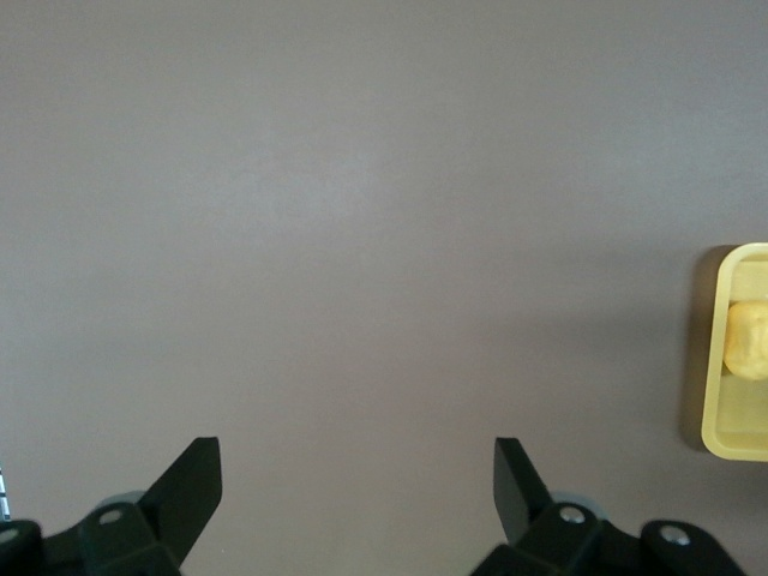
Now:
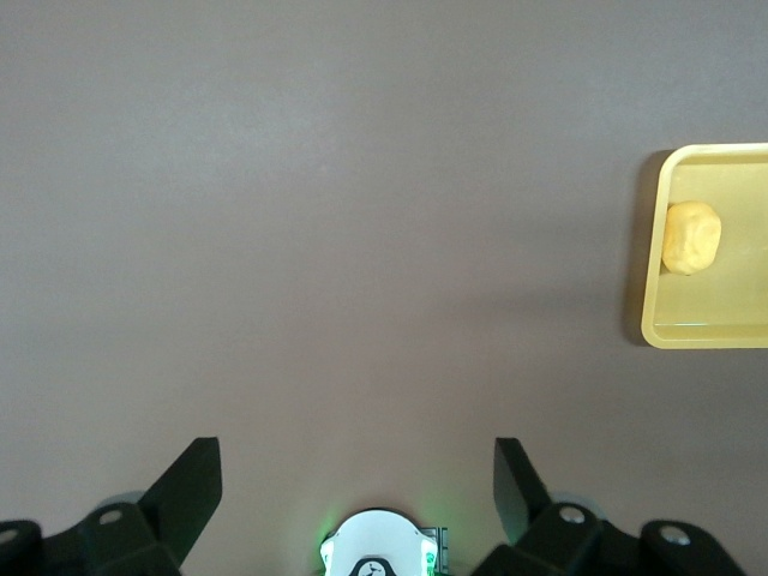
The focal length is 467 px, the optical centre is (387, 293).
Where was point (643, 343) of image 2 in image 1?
[704, 450]
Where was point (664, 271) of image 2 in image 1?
[726, 374]
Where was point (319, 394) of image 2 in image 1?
[351, 483]
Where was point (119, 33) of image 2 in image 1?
[178, 128]
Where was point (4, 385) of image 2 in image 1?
[46, 453]
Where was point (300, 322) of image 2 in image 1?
[334, 408]
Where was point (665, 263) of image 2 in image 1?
[727, 366]
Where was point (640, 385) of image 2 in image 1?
[702, 497]
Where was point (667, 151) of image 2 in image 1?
[727, 247]
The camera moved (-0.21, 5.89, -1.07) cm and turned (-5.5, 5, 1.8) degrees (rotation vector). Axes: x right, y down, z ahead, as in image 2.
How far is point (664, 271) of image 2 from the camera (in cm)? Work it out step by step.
Match in image 1: (726, 374)
Lens distortion: small
With the camera's turn undone = (726, 374) rotated by (5.5, -5, -1.8) degrees = (666, 316)
Parallax in y = 316 − 271 = 45 px
Pixels from centre = 316 − 293 = 23 px
Depth = (focal length × move down − pixels from centre × move ahead) ÷ parallax = (467 × 5.89 − 23 × (-1.07)) ÷ 45 = (2750.63 − (-24.61)) ÷ 45 = 2775.24 ÷ 45 = 61.7 cm
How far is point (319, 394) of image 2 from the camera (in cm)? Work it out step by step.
Match in image 1: (351, 483)
Lens distortion: small
With the camera's turn undone = (351, 483) rotated by (5.5, -5, -1.8) degrees = (317, 436)
Parallax in y = 436 − 394 = 42 px
Pixels from centre = 436 − 293 = 143 px
Depth = (focal length × move down − pixels from centre × move ahead) ÷ parallax = (467 × 5.89 − 143 × (-1.07)) ÷ 42 = (2750.63 − (-153.01)) ÷ 42 = 2903.64 ÷ 42 = 69.1 cm
